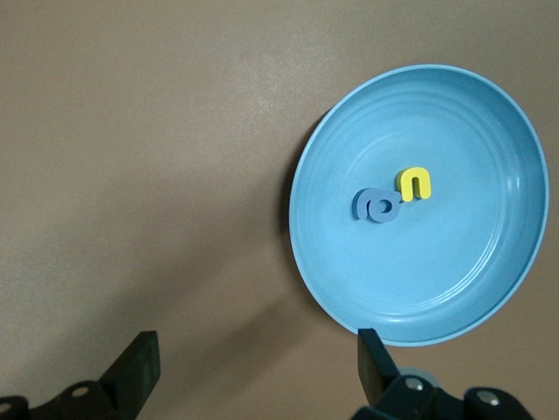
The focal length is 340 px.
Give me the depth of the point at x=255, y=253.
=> About 9.6 inches
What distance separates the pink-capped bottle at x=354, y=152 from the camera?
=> This image doesn't seem to have a pink-capped bottle in it.
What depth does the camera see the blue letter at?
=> About 9.8 inches
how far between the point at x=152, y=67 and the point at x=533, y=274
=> About 13.4 inches
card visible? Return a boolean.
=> False
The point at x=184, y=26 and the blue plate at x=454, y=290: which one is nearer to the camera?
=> The point at x=184, y=26
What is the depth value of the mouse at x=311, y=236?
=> I don't see the mouse anywhere in the frame.
